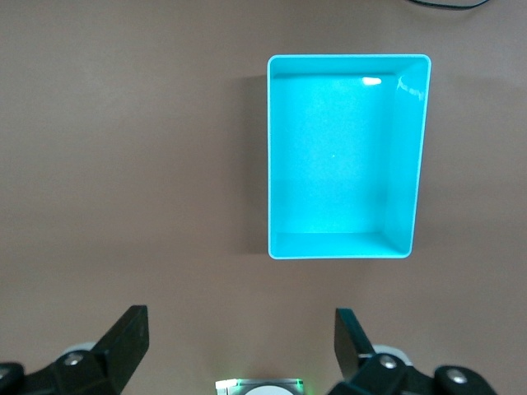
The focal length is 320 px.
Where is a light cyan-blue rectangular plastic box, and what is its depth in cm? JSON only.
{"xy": [347, 114], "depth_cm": 57.8}
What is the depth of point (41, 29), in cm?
54.6
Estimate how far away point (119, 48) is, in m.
0.55
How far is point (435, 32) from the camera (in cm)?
54.6
